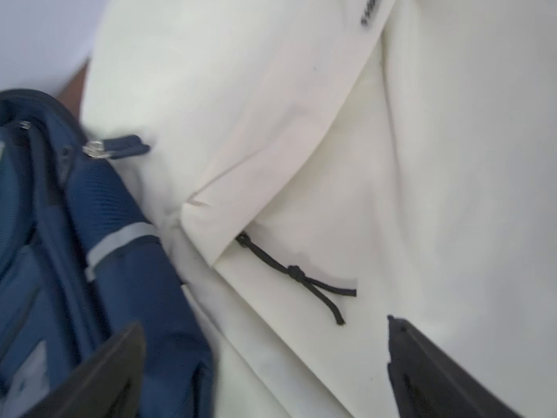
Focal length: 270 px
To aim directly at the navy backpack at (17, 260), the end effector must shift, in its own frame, down.
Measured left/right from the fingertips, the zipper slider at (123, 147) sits 10.5cm left.
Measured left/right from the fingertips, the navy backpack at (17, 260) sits 18.8cm left.
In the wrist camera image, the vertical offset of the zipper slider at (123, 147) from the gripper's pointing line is 1.2cm up.
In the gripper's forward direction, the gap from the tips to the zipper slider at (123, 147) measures 15.5cm.
